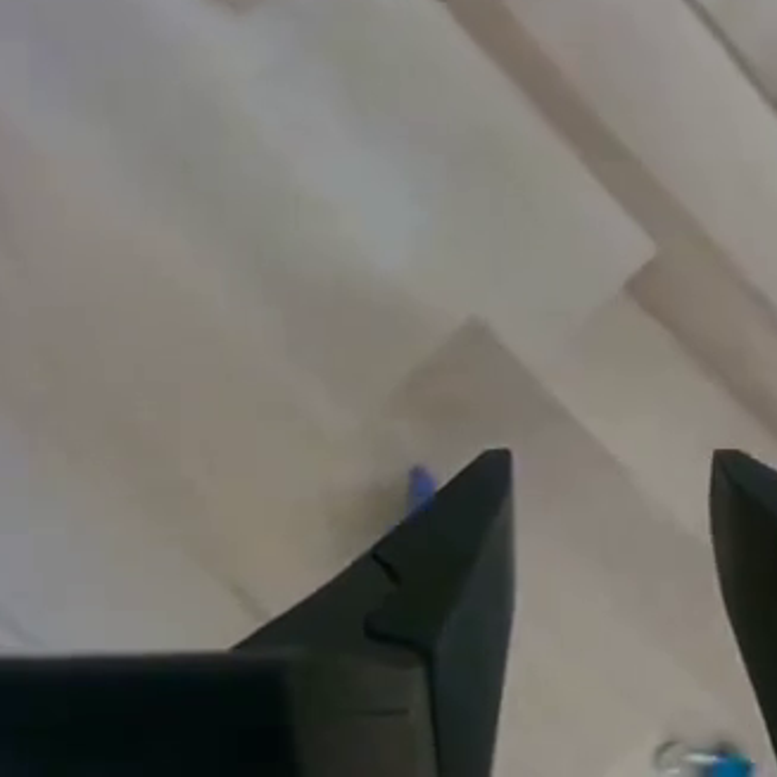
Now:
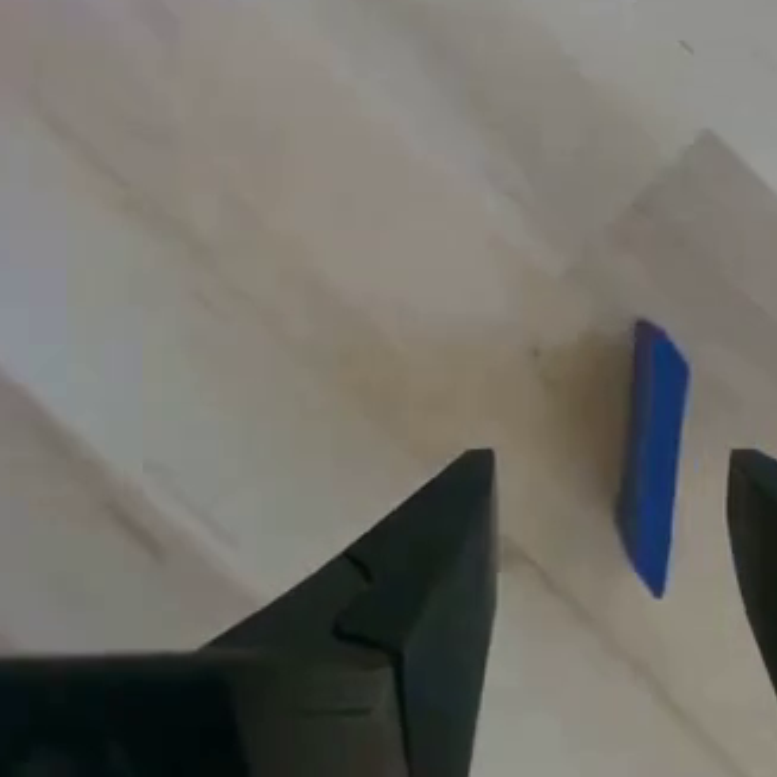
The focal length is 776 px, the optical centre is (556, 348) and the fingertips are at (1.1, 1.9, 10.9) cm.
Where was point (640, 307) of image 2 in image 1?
[416, 457]
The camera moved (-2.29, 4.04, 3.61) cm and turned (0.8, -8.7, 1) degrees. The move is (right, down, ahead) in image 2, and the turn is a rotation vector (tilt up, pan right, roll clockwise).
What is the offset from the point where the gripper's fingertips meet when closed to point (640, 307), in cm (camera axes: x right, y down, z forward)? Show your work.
Match in image 1: (416, 457)
Lens distortion: small
Without the rotation = (416, 457) rotated by (-0.8, 8.7, -1) degrees = (537, 468)
Disparity in y = 468 - 307 = 161 px
Pixels from centre = 468 - 348 = 120 px
Depth = (focal length * move down - pixels from centre * move ahead) / disparity = (776 * 4.04 - 120 * 3.61) / 161 = (3135.04 - 433.2) / 161 = 2701.84 / 161 = 16.8 cm
Right of the camera = (x - centre x) * depth / focal length = (640 - 556) * 16.8 / 776 = 1.8 cm
Down from the camera = (y - centre y) * depth / focal length = (307 - 348) * 16.8 / 776 = -0.9 cm
Offset = (right, down, depth) - fingertips = (1.8, -0.9, 16.8) - (1.1, 1.9, 10.9) = (0.7, -2.8, 5.9) cm
Between the fingers? no
